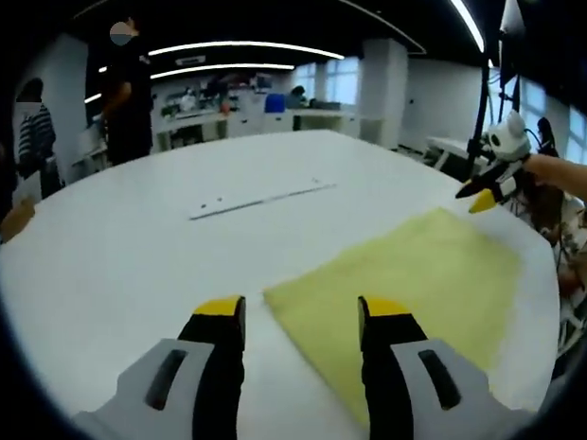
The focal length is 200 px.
- How far are the yellow garment at 406,294 and the surface at 271,216 from each other?
- about 0.218 meters
- The surface at 453,324 — depth?
- about 0.138 meters
- Hey, which is nearer the camera, the yellow garment at 406,294 or the white table at 132,247?
- the yellow garment
- Give the depth of the surface at 246,79 relative to the camera.
- about 4.676 meters
